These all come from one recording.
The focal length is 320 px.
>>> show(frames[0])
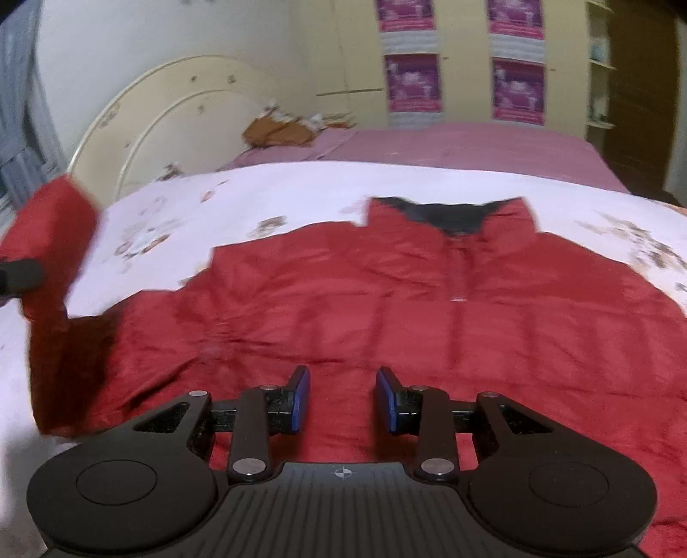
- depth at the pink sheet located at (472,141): 1.34 metres
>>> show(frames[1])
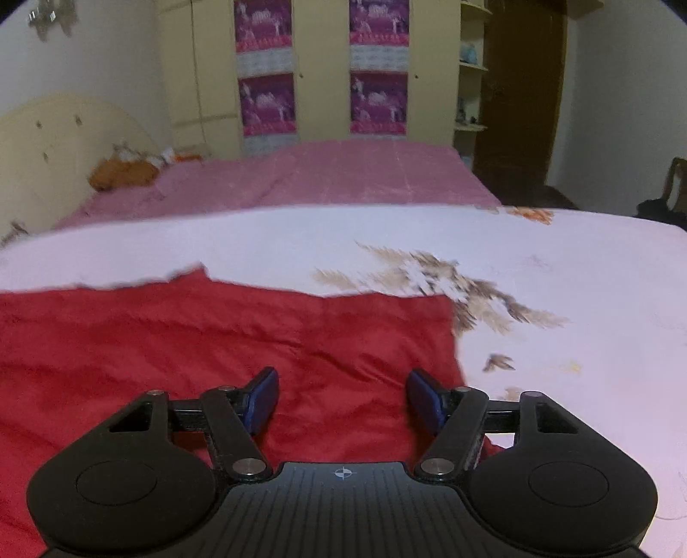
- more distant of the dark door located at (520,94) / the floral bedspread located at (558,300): the dark door
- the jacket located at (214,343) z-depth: 0.17 metres
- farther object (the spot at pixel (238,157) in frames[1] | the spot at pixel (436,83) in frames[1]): the spot at pixel (238,157) in frames[1]
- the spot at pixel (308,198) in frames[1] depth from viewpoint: 1.05 metres
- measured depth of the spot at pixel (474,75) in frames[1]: 2.02 metres
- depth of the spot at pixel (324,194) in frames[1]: 1.08 metres
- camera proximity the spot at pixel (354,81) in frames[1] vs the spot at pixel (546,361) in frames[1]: the spot at pixel (546,361) in frames[1]
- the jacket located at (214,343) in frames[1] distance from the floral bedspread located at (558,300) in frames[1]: 0.28 metres
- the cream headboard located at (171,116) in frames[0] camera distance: 1.07 metres
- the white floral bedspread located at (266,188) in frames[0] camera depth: 0.49 metres
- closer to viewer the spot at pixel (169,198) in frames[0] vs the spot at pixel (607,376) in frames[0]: the spot at pixel (607,376) in frames[0]
